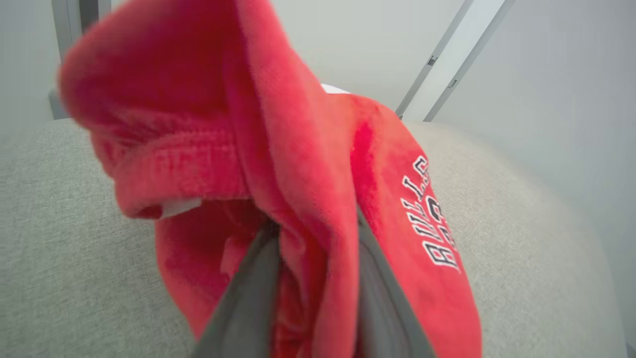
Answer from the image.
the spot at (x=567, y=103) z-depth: 24.6 inches.
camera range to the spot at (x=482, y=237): 10.4 inches.
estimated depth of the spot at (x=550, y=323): 8.1 inches.
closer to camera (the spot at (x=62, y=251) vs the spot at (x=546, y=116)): The spot at (x=62, y=251).
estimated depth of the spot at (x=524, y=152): 27.9 inches.
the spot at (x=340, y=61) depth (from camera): 28.1 inches.
